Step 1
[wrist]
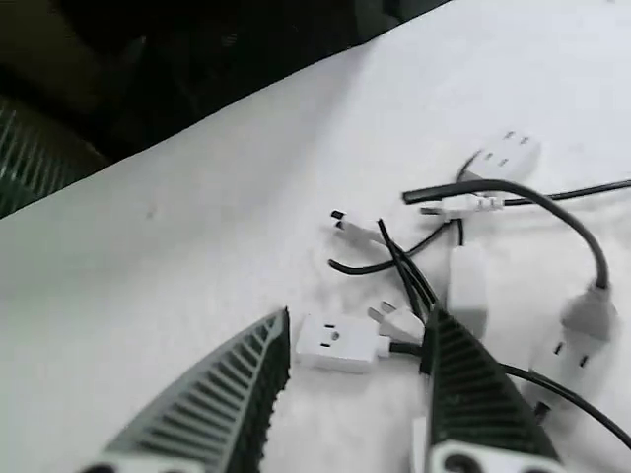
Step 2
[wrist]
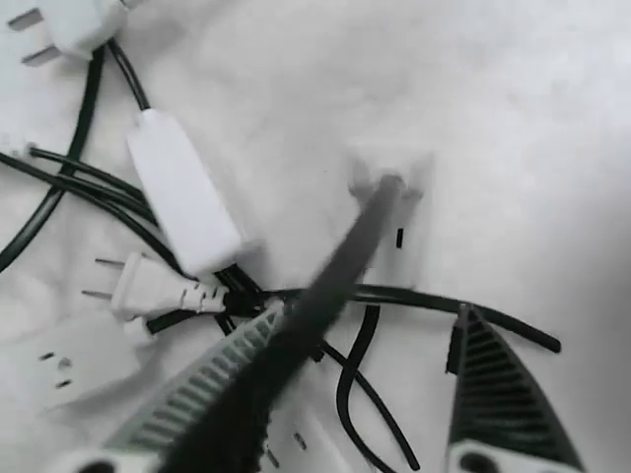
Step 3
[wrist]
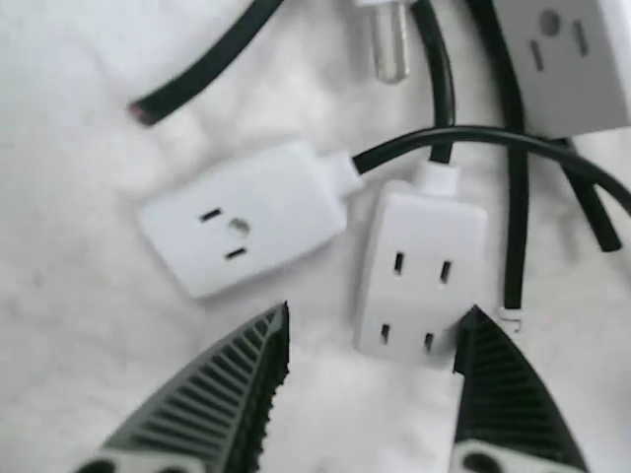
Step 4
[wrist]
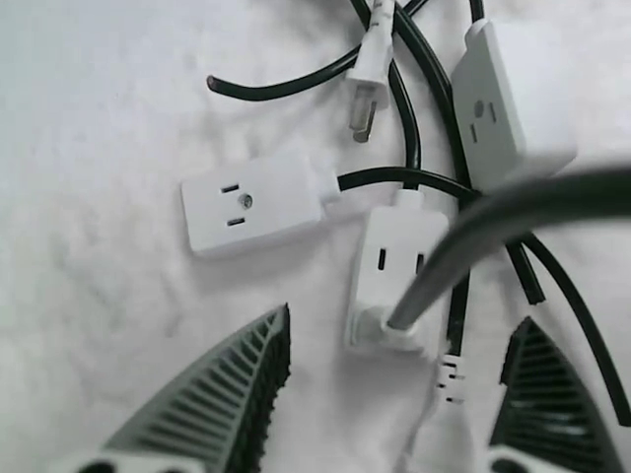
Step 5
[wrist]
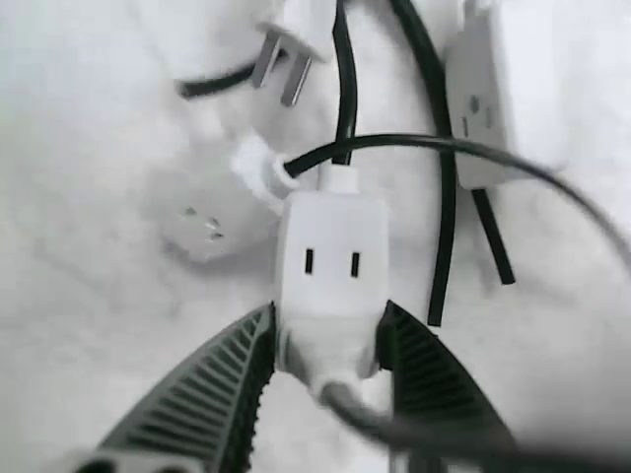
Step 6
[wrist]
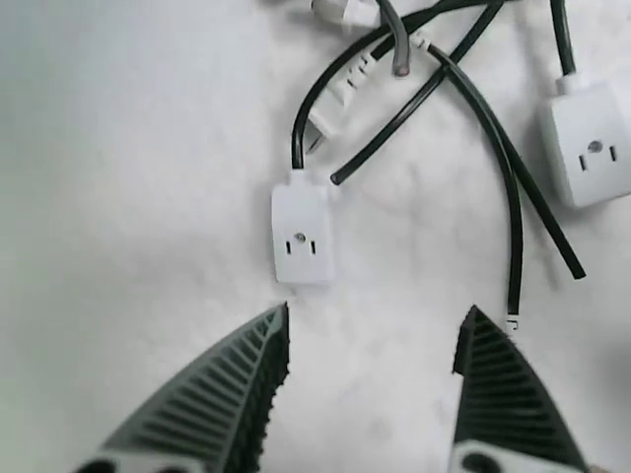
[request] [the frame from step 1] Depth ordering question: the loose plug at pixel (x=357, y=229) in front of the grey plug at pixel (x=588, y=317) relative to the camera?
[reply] no
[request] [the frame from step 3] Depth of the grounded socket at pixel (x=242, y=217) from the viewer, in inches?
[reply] 4.7 inches
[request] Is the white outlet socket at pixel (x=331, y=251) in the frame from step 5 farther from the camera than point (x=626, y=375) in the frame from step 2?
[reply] no
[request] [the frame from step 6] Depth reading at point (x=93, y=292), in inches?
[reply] 10.3 inches
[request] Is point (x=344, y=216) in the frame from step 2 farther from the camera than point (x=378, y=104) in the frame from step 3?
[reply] yes
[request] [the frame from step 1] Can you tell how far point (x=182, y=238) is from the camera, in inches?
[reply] 15.7 inches
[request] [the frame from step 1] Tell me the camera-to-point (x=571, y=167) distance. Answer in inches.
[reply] 12.0 inches
